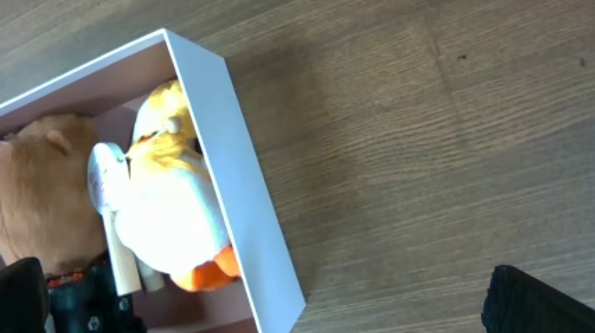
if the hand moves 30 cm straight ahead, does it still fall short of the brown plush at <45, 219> no
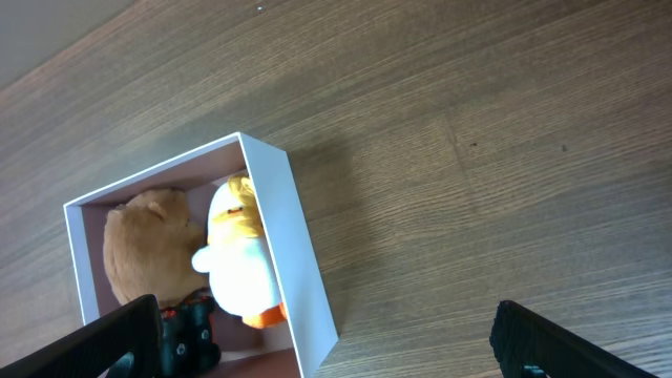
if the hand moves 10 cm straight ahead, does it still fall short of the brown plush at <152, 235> yes
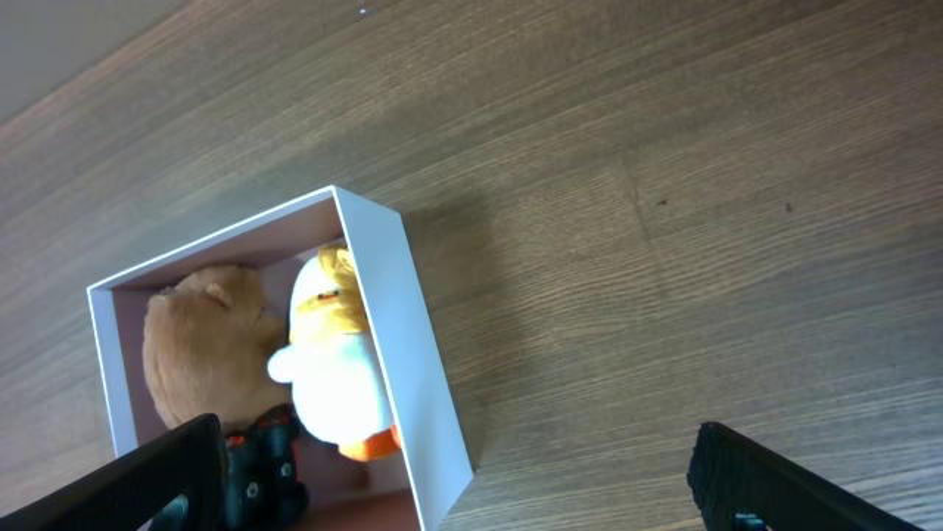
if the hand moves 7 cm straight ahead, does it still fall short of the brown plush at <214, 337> yes
